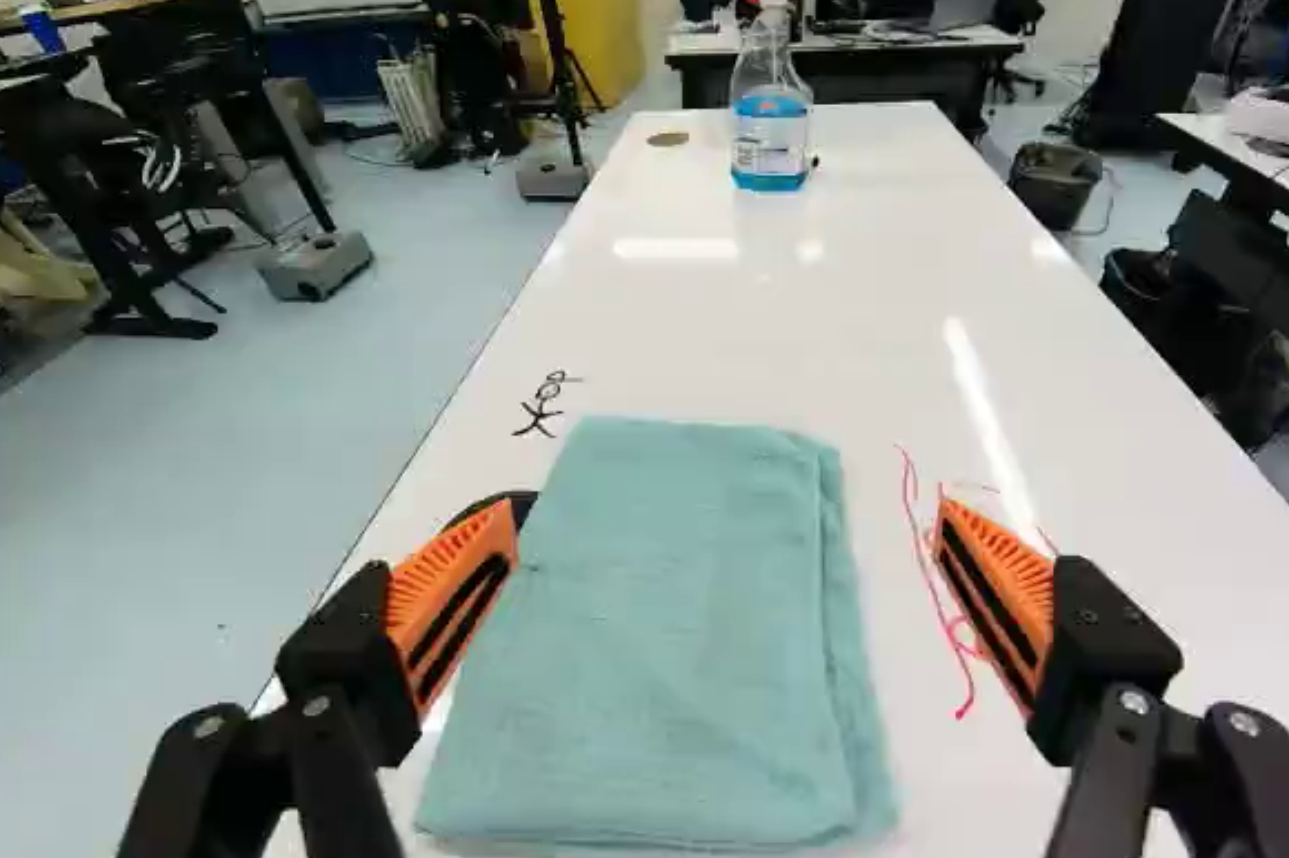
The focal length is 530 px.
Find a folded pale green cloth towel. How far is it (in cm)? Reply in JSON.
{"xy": [674, 641], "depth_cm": 26.8}
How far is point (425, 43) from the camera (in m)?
3.514
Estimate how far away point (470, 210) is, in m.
2.711
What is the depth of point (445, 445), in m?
0.386
